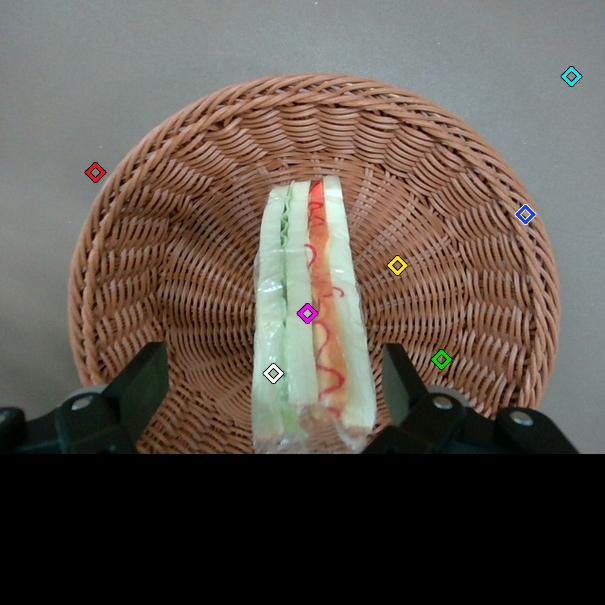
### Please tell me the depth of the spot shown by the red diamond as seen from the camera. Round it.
From the lens, the spot shown by the red diamond is about 10 inches away.

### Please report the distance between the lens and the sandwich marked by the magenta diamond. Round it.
The sandwich marked by the magenta diamond appears at a camera distance of 7 inches.

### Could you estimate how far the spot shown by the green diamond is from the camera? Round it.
The spot shown by the green diamond has a depth from the camera of 10 inches.

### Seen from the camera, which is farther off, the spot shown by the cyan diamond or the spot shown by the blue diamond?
Between the spot shown by the cyan diamond and the spot shown by the blue diamond, the one lying at greater depth is the spot shown by the cyan diamond.

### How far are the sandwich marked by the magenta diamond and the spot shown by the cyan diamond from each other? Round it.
Straight-line distance, the sandwich marked by the magenta diamond to the spot shown by the cyan diamond: 9 inches.

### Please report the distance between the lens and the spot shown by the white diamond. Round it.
The distance between the camera and the spot shown by the white diamond comes out to 6 inches.

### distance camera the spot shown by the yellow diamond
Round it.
From where the picture was taken, the spot shown by the yellow diamond is about 10 inches away.

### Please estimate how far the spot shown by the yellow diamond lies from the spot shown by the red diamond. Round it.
A string stretched from the spot shown by the yellow diamond to the spot shown by the red diamond would measure 9 inches.

